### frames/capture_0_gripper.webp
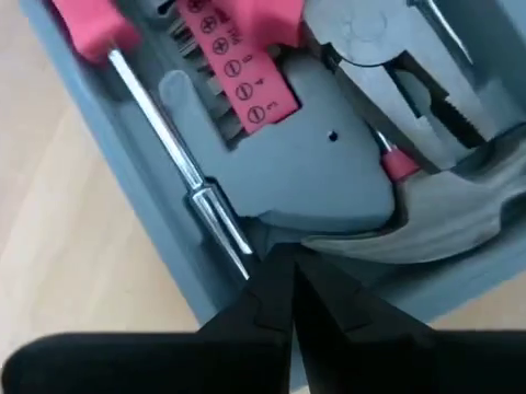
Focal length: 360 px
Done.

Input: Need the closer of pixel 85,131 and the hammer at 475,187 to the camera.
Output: hammer at 475,187
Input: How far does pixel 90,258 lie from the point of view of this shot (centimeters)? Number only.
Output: 13.1
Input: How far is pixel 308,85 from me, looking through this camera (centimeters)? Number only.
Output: 10.2
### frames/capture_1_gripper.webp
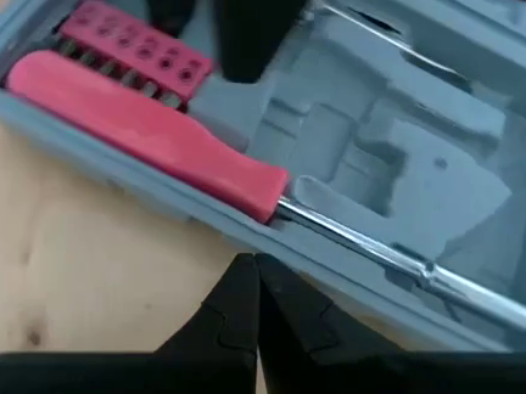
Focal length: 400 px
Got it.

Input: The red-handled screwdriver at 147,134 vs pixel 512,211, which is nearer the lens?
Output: red-handled screwdriver at 147,134
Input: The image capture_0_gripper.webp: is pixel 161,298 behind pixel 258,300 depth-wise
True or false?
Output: true
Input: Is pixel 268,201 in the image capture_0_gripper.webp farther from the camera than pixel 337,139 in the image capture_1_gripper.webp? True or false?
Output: false
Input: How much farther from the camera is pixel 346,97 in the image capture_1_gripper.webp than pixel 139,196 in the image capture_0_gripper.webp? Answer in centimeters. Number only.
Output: 5.8
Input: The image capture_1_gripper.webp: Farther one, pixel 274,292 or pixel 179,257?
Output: pixel 179,257
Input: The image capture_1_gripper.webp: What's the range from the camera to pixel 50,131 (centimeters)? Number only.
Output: 10.6
